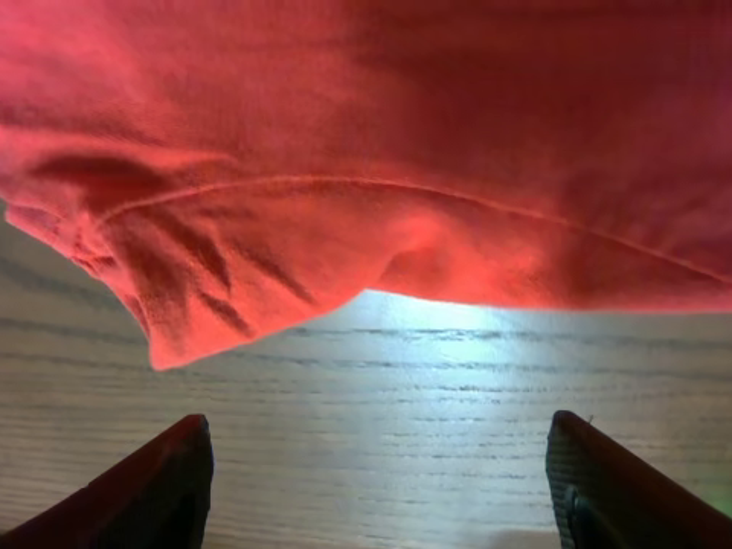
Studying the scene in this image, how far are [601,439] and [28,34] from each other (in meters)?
0.15

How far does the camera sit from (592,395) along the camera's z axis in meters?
0.14

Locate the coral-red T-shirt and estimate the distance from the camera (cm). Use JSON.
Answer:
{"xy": [426, 153], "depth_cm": 10.5}

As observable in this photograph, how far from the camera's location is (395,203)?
10.9 cm

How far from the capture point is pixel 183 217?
11.3 cm

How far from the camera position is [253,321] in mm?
126

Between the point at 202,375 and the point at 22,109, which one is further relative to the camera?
the point at 202,375

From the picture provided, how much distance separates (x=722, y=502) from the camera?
14.9 centimetres

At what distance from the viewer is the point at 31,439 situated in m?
0.20

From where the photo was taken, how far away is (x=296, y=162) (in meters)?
0.11

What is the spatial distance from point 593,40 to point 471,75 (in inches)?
0.94

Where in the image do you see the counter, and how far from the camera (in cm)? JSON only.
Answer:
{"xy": [382, 366], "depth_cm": 14.9}

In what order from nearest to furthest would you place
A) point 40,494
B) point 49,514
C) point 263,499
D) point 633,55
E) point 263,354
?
1. point 49,514
2. point 633,55
3. point 263,354
4. point 263,499
5. point 40,494

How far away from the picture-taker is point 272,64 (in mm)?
106

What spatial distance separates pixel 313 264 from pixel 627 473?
7.8 centimetres

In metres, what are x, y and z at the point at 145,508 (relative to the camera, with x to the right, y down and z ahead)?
(-0.031, 0.033, 0.070)

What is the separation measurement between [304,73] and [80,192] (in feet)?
0.19

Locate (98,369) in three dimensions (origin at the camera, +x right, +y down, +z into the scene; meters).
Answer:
(-0.093, 0.033, 0.174)

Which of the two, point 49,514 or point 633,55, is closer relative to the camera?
point 49,514
